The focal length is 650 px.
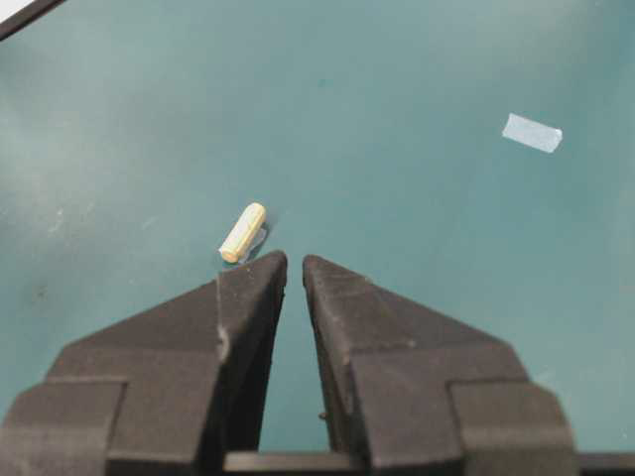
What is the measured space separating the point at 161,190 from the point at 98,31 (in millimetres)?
92

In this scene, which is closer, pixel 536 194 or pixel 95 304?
pixel 95 304

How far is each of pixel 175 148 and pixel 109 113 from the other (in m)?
0.031

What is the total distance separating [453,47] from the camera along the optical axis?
324 millimetres

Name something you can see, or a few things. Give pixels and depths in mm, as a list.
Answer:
- rod (243,232): 230 mm

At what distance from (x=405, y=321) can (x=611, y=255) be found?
0.198 m

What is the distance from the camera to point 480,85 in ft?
1.020

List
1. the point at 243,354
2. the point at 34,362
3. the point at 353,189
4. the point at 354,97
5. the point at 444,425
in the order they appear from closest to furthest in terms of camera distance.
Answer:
the point at 444,425 → the point at 243,354 → the point at 34,362 → the point at 353,189 → the point at 354,97

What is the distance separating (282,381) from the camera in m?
0.208

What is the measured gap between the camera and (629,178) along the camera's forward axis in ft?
0.964

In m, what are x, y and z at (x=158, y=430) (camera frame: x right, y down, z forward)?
(-0.019, 0.022, 0.078)

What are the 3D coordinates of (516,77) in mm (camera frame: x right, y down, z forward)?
(101, -84, 320)

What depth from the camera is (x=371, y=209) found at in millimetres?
255

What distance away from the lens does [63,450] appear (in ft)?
0.250

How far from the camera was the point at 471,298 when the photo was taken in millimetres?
240

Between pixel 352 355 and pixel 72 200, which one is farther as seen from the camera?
pixel 72 200

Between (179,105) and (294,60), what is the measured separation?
2.41 inches

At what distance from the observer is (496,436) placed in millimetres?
78
